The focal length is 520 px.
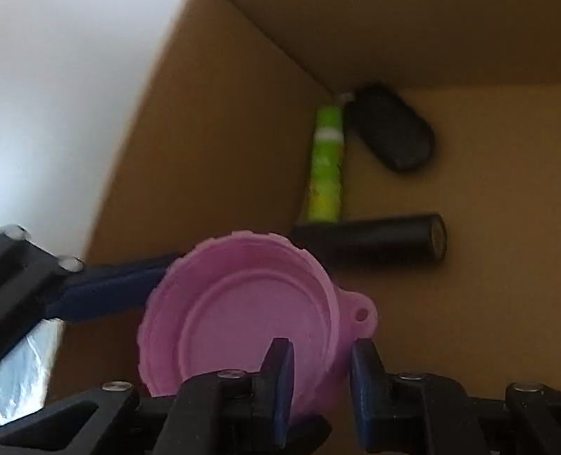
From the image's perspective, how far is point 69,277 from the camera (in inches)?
7.31

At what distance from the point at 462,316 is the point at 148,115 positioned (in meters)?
0.157

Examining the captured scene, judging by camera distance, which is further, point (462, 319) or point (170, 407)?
point (462, 319)

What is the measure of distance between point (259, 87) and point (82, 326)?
0.139 meters

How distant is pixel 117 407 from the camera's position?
84mm

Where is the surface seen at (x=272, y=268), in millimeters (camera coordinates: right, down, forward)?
(-3, 12, 158)

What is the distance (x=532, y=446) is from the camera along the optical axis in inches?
2.79

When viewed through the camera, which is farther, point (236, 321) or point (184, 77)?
point (184, 77)

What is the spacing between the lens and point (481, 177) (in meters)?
0.227

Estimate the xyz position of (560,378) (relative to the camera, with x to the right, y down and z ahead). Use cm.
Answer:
(10.9, 6.0, 18.0)

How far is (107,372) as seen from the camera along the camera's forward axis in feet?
0.659

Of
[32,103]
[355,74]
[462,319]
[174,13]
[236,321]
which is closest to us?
[236,321]

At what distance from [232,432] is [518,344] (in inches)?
5.89

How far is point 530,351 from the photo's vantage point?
0.627 ft

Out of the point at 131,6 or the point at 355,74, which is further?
the point at 131,6

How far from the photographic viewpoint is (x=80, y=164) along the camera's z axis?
821 mm

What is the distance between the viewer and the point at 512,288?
0.671 ft

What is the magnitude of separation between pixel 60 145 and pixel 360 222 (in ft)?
2.236

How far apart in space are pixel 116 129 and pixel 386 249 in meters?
0.717

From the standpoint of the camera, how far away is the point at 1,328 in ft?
0.523

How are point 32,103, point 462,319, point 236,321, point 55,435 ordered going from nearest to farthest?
point 55,435
point 236,321
point 462,319
point 32,103

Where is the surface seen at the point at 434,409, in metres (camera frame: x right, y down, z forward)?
(0.026, 0.031, 0.084)

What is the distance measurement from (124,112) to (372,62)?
0.687m
